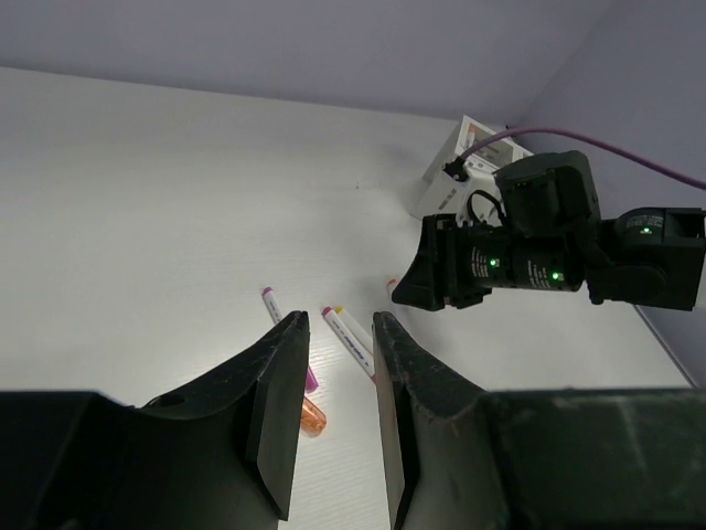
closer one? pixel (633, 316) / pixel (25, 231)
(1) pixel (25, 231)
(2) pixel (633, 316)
(1) pixel (25, 231)
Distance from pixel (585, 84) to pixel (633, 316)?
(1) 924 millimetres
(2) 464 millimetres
(2) 464 millimetres
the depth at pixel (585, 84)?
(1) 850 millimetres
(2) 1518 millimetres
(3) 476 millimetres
(1) 850 millimetres
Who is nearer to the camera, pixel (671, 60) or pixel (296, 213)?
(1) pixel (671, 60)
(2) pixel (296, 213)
(2) pixel (296, 213)
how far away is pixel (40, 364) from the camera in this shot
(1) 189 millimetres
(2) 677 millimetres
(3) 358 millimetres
(3) 358 millimetres
